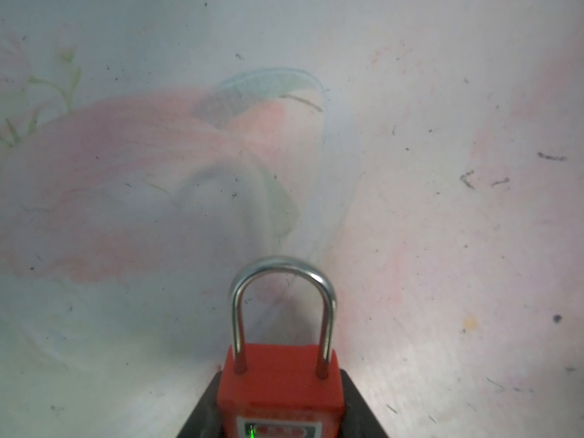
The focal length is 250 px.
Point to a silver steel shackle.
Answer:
(328, 321)

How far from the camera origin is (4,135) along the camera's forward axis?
0.372 feet

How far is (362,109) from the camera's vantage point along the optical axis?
0.348ft

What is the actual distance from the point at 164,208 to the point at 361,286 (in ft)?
0.306

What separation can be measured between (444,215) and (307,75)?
0.256ft

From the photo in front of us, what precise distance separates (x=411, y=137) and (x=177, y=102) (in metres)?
0.100

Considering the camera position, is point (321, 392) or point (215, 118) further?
point (215, 118)

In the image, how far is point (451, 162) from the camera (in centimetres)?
10.4

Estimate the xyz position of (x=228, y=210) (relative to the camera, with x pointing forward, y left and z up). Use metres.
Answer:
(0.108, 0.029, 0.003)

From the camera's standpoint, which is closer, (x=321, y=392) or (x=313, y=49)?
(x=321, y=392)

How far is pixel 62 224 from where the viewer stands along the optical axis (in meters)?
0.112

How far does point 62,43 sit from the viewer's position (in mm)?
113

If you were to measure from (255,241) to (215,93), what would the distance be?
62 millimetres

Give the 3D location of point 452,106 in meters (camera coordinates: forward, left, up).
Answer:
(0.105, -0.063, 0.041)

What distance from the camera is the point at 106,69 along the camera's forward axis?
4.39 inches

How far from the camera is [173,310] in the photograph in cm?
10.9

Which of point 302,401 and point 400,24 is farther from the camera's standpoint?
point 400,24

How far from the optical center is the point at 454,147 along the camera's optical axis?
104mm
